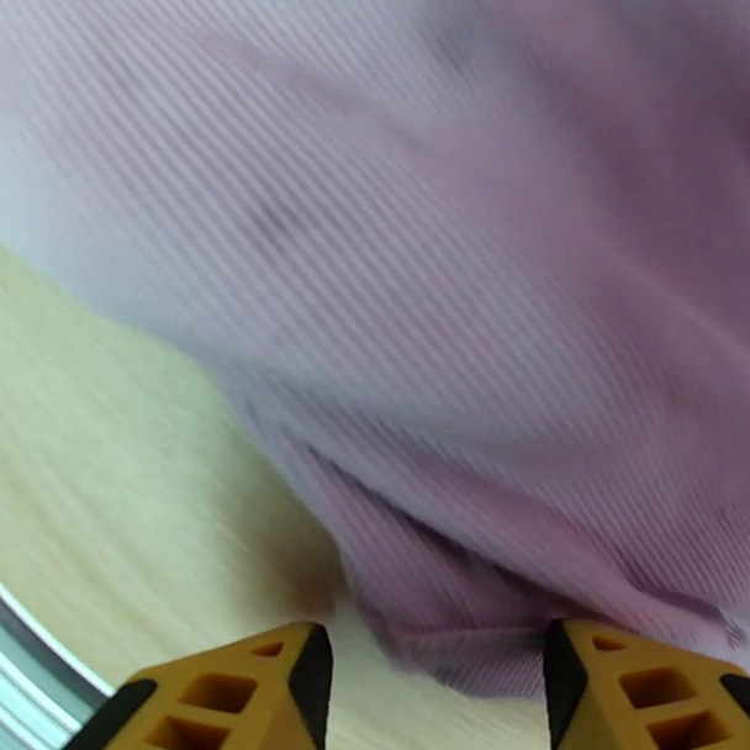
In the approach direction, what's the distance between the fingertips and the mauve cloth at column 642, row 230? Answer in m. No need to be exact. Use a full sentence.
The gripper's remaining advance to be level with the mauve cloth at column 642, row 230 is 0.02 metres.

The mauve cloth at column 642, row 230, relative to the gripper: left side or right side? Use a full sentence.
Compared with the jaws, the mauve cloth at column 642, row 230 is off to the right.

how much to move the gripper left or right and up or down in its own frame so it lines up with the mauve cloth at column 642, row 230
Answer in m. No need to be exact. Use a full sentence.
It's 0.03 metres to the right and 0.07 metres up in the gripper's frame.

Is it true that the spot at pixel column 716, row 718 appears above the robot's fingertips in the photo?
No.

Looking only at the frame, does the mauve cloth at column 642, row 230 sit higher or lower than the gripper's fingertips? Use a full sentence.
In the frame, the mauve cloth at column 642, row 230 appears higher than the gripper's fingertips.

